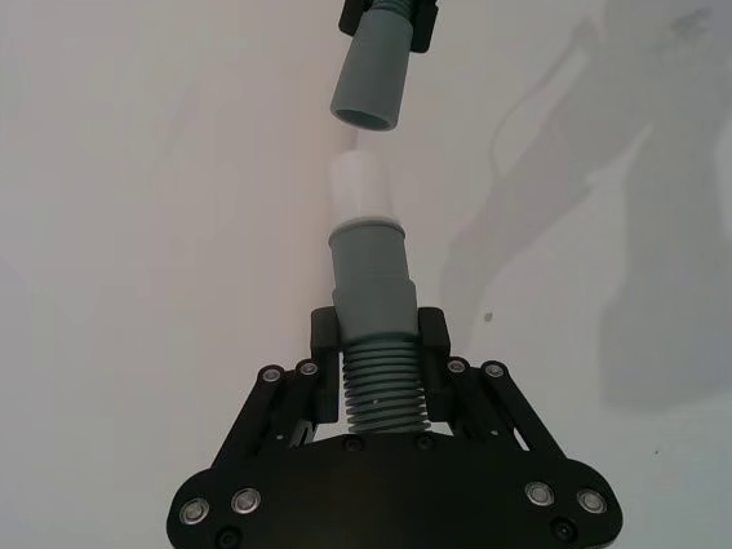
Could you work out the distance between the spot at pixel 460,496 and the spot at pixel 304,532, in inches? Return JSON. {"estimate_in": 1.1}
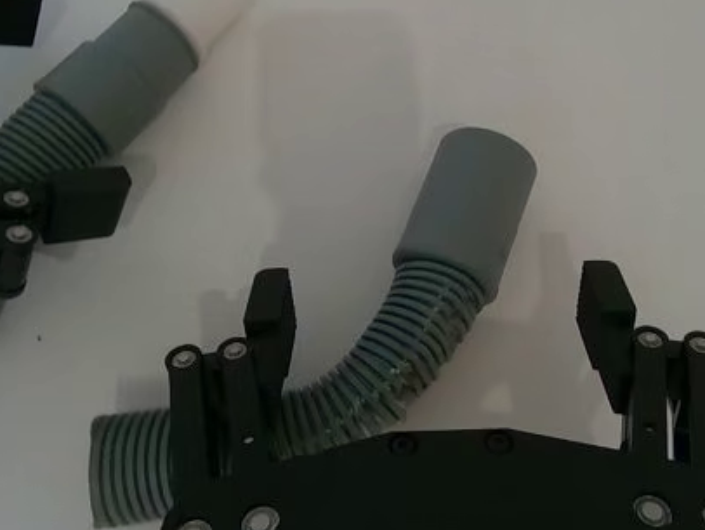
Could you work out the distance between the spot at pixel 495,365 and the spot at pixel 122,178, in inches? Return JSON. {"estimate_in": 4.1}
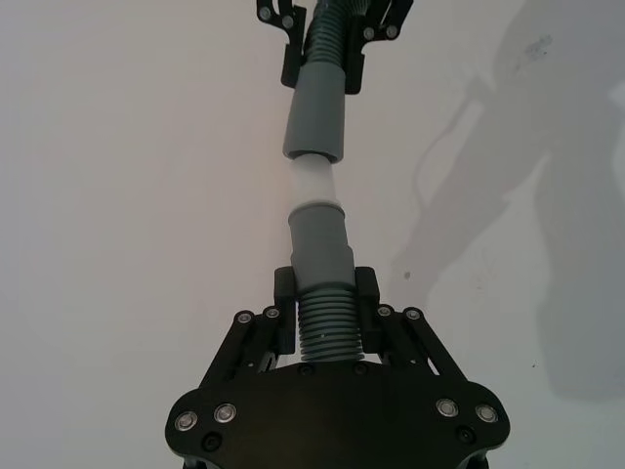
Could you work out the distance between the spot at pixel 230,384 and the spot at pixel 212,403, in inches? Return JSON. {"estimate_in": 0.3}
